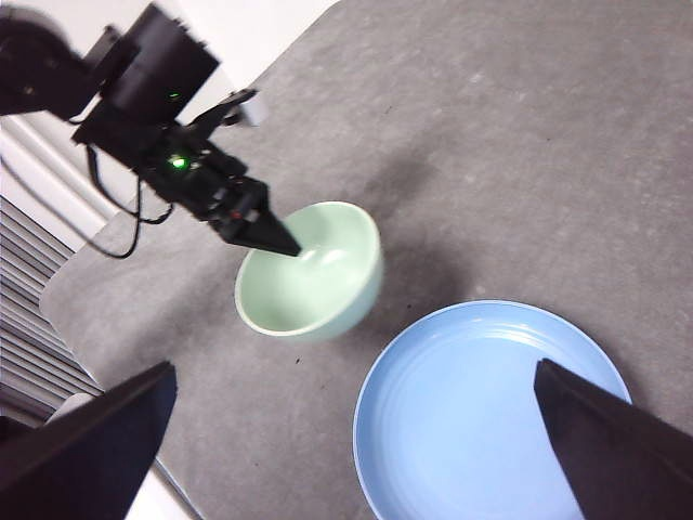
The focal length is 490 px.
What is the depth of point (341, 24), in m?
0.89
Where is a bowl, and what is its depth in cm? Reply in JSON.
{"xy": [315, 276], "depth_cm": 45.3}
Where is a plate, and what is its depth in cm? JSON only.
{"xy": [487, 412], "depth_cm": 37.6}
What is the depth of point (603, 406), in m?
0.10
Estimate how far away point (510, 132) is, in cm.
55.3
